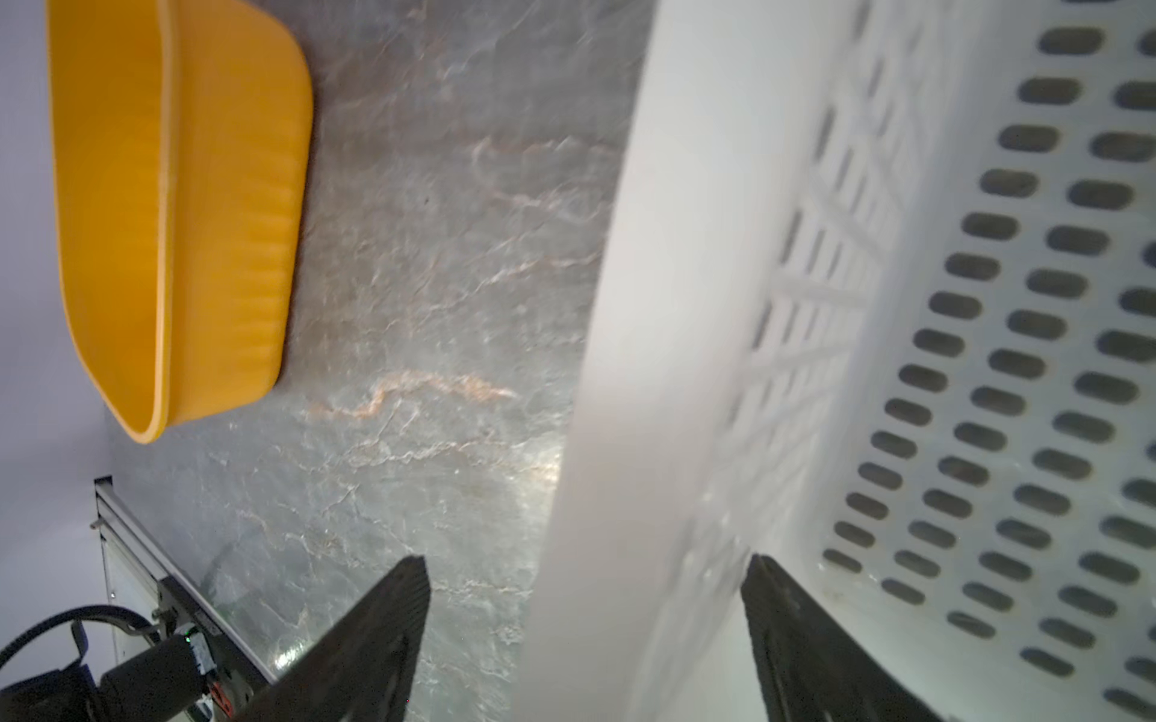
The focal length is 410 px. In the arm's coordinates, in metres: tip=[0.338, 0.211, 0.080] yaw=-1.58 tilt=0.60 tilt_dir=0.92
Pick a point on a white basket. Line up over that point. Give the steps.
White basket: pixel (929, 455)
Going straight down, the gripper lands at: (665, 469)
Offset right in the image: about 0.076 m
Offset up in the image: about 0.020 m
Image right, in the arm's axes = (cos(yaw), sin(yaw)) = (cos(-1.58), sin(-1.58)) = (-0.009, -1.000)
Image up, in the arm's axes = (-sin(yaw), cos(yaw)) = (1.000, -0.009)
Move = offset right * image right + offset up * image up = 0.076 * (-0.009, -1.000) + 0.020 * (1.000, -0.009) = (0.019, -0.076) m
Target = tip + move = (0.338, 0.211) + (0.019, -0.076) = (0.357, 0.135) m
Distance to move = sqrt(0.019^2 + (-0.076)^2) = 0.078 m
Lined up before the move (within 0.02 m)? 0.078 >= 0.02, so no
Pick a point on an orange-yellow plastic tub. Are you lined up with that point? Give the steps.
Orange-yellow plastic tub: pixel (182, 96)
Going straight down, the gripper lands at: (665, 469)
Offset right in the image: about -0.194 m
Offset up in the image: about 0.139 m
Image right, in the arm's axes = (cos(yaw), sin(yaw)) = (cos(-1.58), sin(-1.58)) = (-0.009, -1.000)
Image up, in the arm's axes = (-sin(yaw), cos(yaw)) = (1.000, -0.009)
Move = offset right * image right + offset up * image up = -0.194 * (-0.009, -1.000) + 0.139 * (1.000, -0.009) = (0.141, 0.193) m
Target = tip + move = (0.338, 0.211) + (0.141, 0.193) = (0.479, 0.404) m
Distance to move = sqrt(0.141^2 + 0.193^2) = 0.239 m
Lined up (within 0.02 m)? 0.239 >= 0.02, so no
